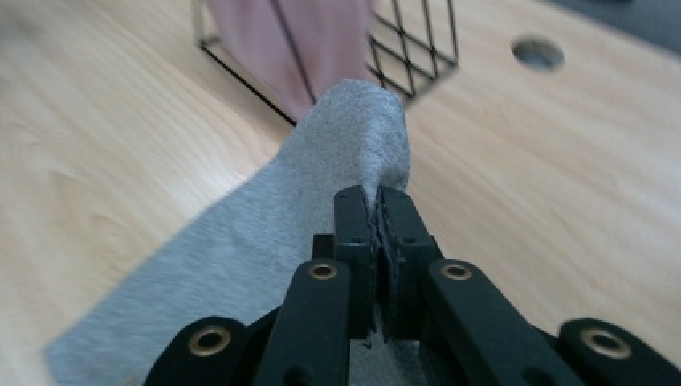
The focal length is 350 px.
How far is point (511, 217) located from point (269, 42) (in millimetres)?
212

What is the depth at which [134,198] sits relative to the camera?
0.827 feet

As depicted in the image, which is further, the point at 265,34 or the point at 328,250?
the point at 265,34

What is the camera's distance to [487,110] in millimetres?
298

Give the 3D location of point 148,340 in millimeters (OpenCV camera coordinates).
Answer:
(-110, 85, 199)

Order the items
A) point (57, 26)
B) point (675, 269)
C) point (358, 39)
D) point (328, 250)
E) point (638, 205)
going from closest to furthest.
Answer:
point (328, 250)
point (358, 39)
point (675, 269)
point (638, 205)
point (57, 26)

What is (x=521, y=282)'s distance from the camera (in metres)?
0.223

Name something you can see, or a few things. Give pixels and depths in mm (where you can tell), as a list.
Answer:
- pink hat (297, 41): 225 mm
- grey hat (354, 151)
- rack (410, 49): 338 mm

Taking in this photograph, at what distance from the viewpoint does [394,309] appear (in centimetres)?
7.8

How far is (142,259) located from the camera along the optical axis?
22.8cm

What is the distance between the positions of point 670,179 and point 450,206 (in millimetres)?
174

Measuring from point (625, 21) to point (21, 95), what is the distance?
1.786 metres

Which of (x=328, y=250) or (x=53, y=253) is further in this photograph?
(x=53, y=253)

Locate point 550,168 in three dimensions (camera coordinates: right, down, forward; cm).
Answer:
(16.2, -1.9, 26.8)

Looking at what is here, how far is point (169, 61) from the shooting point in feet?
1.074

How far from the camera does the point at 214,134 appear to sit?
0.283 metres

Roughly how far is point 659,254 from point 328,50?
0.844 ft

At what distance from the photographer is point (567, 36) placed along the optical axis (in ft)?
1.158
